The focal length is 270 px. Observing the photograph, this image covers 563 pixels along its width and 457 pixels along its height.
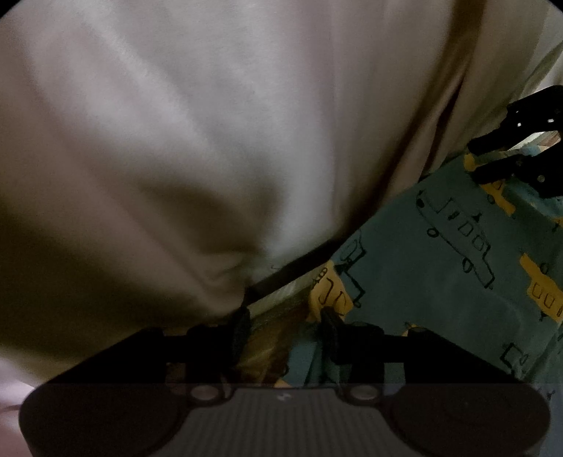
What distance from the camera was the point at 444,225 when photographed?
18.5cm

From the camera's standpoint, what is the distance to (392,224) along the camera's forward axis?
0.187 metres

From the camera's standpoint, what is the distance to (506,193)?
19.7 cm

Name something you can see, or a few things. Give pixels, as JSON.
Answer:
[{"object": "pants", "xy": [429, 272]}]

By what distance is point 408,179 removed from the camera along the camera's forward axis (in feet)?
0.689

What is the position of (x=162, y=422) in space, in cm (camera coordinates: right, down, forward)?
(-2.5, 4.0, 4.2)

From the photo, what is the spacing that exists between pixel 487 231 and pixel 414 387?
192 mm

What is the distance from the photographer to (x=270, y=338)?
6.51 inches

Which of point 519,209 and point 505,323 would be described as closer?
point 505,323

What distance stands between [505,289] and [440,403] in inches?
6.83

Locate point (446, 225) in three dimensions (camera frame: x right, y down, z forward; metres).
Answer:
(0.128, -0.004, 0.185)

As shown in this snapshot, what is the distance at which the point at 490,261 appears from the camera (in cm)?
16.7

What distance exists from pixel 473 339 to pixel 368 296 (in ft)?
0.283

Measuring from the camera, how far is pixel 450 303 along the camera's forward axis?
0.159 m

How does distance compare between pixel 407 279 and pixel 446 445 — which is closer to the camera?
pixel 446 445

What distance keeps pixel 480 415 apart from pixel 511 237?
216mm

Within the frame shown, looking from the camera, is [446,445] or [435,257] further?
[435,257]

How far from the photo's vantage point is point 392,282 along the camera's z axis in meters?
0.169
